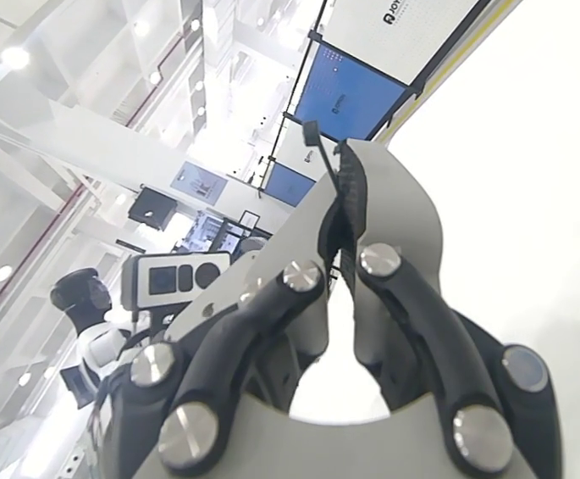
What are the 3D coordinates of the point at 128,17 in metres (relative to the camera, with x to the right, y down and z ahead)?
(-2.515, -3.564, 5.933)

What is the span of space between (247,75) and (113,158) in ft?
9.737

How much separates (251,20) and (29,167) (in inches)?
169.31

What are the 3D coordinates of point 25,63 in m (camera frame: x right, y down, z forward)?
(-3.368, -2.340, 5.141)

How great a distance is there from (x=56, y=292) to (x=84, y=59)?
541.9cm

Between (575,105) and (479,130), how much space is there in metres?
0.134

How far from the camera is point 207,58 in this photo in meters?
6.879

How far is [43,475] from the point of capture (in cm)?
695.9

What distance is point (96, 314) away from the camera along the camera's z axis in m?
1.835

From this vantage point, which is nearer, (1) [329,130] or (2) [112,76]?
(1) [329,130]

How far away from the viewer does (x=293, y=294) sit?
0.094 m

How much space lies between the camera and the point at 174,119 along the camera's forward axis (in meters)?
7.231

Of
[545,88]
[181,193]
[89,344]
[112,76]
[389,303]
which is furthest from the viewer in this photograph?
[112,76]

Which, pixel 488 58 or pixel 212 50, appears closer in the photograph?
pixel 488 58

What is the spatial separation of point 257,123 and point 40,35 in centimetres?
337.1

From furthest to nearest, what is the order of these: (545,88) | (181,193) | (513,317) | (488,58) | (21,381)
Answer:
(21,381) → (181,193) → (488,58) → (545,88) → (513,317)

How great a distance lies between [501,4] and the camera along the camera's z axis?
1919mm

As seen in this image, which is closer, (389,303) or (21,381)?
(389,303)

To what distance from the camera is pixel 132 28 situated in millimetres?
6088

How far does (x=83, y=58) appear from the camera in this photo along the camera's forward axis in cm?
583.6

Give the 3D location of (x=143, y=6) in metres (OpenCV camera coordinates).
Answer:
(-2.347, -3.847, 6.047)

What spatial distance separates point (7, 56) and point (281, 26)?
416.8cm

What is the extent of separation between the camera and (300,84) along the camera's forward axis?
332.1 cm
